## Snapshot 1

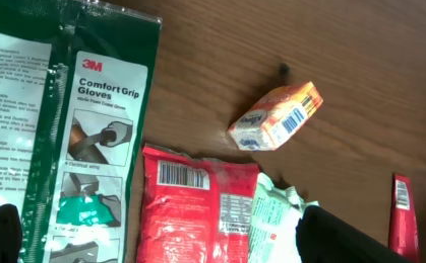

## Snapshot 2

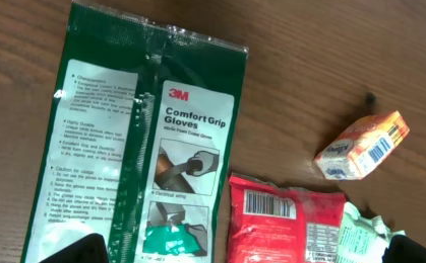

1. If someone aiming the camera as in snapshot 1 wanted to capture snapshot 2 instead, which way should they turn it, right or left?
left
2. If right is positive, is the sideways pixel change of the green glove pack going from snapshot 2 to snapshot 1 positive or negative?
negative
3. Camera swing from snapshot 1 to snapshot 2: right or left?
left
